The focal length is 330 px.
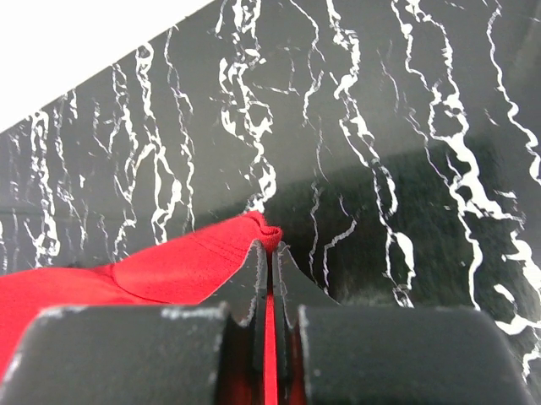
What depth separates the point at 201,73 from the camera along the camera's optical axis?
0.34 metres

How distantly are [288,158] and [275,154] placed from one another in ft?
0.04

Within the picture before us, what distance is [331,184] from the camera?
268 mm

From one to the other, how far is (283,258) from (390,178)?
158 millimetres

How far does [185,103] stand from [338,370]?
13.85 inches

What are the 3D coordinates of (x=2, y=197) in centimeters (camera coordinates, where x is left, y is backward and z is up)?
(41.5, -49.9, 1.3)

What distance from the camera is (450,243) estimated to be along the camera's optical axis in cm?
22.6

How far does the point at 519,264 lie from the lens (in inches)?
8.19

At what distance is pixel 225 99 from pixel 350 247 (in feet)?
0.61

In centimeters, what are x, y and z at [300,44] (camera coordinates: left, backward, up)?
(-2.3, -29.0, 14.3)

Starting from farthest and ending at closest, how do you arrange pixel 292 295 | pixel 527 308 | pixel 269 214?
1. pixel 269 214
2. pixel 527 308
3. pixel 292 295

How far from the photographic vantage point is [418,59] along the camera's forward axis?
0.24 metres

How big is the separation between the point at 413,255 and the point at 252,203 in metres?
0.14

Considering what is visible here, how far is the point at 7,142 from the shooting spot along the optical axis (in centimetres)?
50.4

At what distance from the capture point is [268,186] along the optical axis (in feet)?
0.96

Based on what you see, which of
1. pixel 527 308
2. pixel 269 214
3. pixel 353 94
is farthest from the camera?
pixel 269 214

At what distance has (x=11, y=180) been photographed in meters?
0.49

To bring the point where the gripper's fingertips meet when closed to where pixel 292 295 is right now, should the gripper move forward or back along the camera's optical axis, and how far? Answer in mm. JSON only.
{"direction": "back", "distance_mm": 62}

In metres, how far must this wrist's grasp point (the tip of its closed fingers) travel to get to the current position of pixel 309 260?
0.13

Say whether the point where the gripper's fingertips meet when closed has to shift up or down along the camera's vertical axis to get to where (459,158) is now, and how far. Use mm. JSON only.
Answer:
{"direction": "up", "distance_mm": 53}

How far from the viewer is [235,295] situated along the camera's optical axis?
87 millimetres

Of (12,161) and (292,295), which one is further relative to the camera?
(12,161)

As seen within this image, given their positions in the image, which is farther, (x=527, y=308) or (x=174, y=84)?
(x=174, y=84)

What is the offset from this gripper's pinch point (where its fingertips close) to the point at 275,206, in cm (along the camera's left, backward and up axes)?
(-0.4, -13.9, 1.9)

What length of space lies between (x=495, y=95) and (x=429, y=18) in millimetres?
76

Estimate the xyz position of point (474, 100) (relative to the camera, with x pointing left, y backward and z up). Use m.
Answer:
(-0.139, -0.226, 0.073)

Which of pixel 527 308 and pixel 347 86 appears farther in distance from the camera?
pixel 347 86
